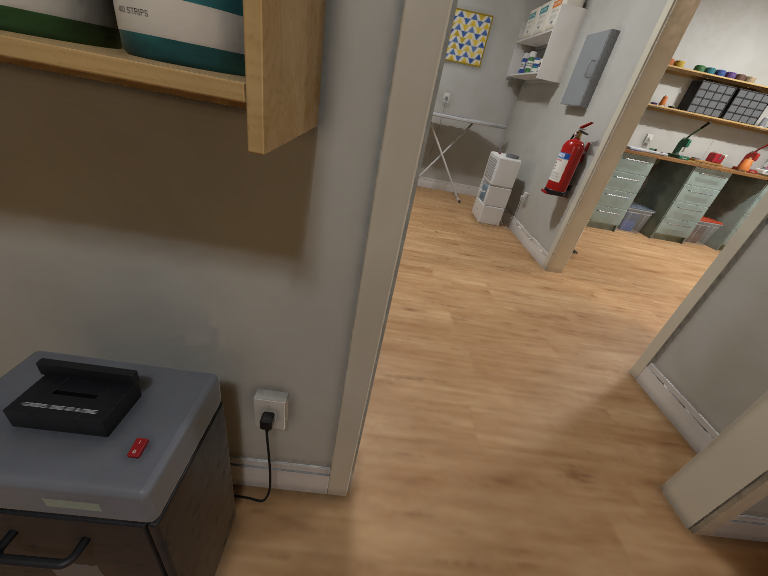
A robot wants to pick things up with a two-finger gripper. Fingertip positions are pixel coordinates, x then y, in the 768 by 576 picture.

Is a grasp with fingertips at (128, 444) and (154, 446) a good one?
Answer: Yes

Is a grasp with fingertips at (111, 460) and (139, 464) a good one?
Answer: No

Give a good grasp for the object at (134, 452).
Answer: [[124, 448], [152, 451]]

